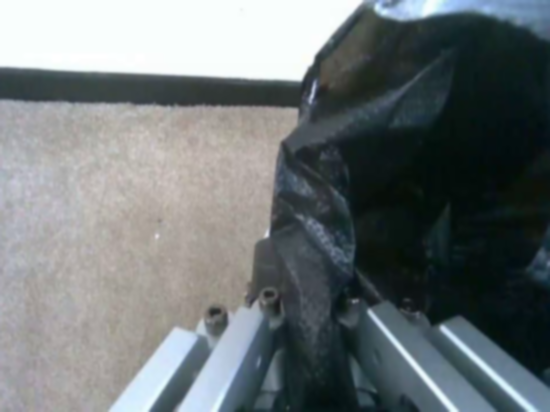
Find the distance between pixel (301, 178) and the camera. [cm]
Estimated at 11.8 cm.
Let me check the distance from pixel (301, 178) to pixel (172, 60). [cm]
Approximately 48.3 cm.
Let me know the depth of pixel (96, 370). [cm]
The depth is 38.8 cm.
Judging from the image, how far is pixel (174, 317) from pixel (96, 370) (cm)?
It's about 11.3 cm.
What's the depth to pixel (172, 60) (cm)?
The depth is 51.3 cm.
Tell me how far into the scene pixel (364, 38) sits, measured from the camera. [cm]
The camera is 11.6 cm from pixel (364, 38).
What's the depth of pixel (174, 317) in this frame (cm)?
Approximately 43.6 cm.
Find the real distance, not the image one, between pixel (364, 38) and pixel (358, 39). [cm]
Estimated: 0.2 cm.
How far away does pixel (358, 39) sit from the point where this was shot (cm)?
Approximately 11.7 cm.
